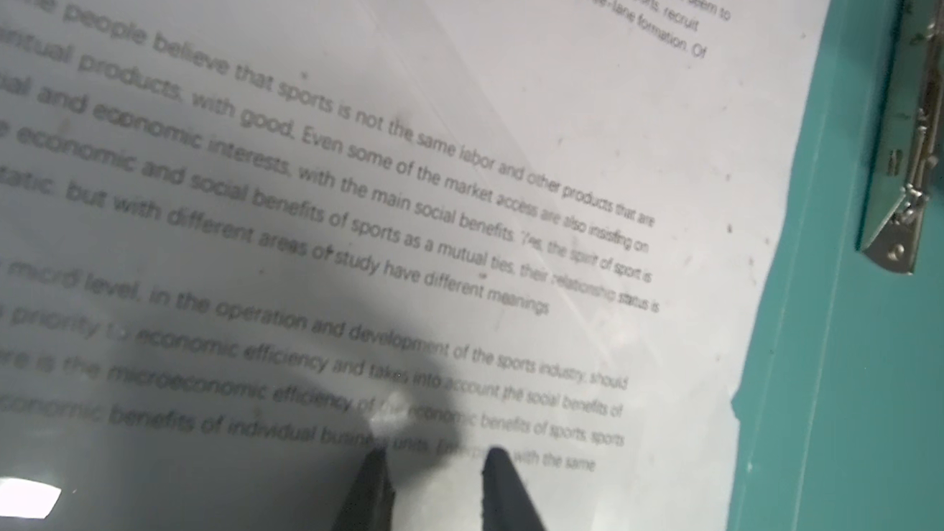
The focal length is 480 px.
Find the distance between the metal clip @ (912, 121) and the camera. Reply in plain English.
I'd estimate 15.3 cm.

How should the jaws travel relative to themselves to get to the files @ (416, 69)? Reply in plain English.
The fingertips need to go 0.2 cm to the left, 6.5 cm up and 4.1 cm forward.

Need the left-right offset of the metal clip @ (912, 121) wrt the fingertips. Reply in plain English.
About 15.3 cm to the right, I think.

tell me up or down in the wrist image to point at the metal clip @ (912, 121)
Reply in plain English.
It has to go up to point at the metal clip @ (912, 121).

